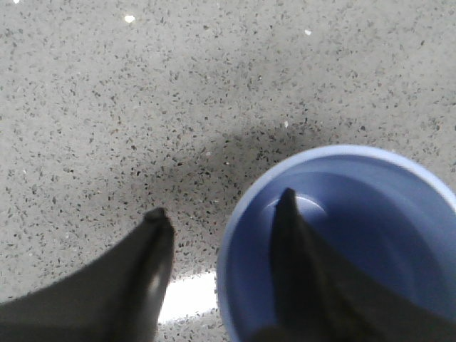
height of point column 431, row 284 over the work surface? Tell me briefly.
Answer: Its height is 0.083 metres.
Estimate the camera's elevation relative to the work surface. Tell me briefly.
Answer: The camera is at 0.210 metres.
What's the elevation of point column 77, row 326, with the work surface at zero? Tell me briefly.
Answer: It's 0.151 metres up.
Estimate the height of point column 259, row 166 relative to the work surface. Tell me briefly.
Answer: Its height is 0.000 metres.
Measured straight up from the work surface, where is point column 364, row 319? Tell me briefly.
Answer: It's 0.142 metres up.
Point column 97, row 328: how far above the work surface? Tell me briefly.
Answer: Its height is 0.150 metres.
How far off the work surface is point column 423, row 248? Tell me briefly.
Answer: It's 0.081 metres up.
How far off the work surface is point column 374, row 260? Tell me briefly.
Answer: Its height is 0.048 metres.
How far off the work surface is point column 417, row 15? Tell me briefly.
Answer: Its height is 0.000 metres.
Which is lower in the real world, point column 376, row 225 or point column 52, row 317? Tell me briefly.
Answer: Point column 376, row 225 is lower.
